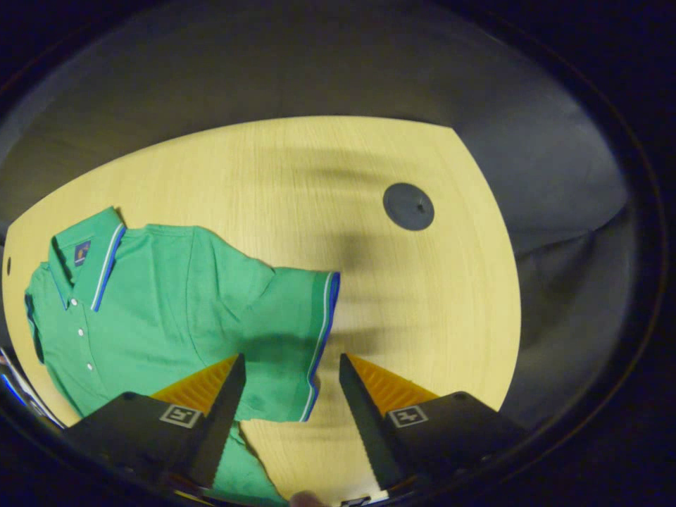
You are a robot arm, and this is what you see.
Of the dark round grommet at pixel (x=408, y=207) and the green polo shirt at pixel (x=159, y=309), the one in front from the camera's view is the green polo shirt.
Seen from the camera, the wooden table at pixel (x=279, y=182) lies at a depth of 201 mm.
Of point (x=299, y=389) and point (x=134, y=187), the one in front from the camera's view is point (x=299, y=389).
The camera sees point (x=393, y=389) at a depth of 96 mm.
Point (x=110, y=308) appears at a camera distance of 134 mm.
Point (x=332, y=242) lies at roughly 193 mm from the camera.
